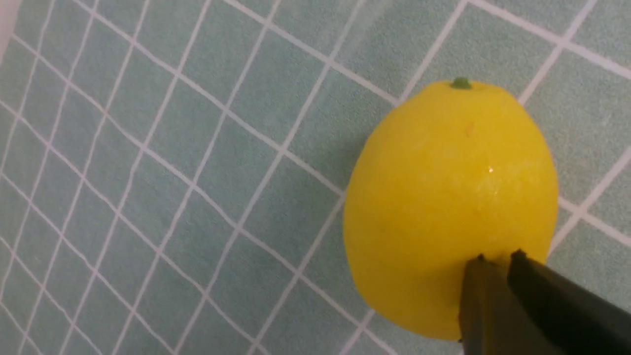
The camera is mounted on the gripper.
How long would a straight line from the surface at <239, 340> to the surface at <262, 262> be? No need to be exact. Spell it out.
Five centimetres.

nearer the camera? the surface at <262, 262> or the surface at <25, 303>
The surface at <262, 262>.

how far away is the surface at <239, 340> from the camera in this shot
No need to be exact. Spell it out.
Twenty-five centimetres.

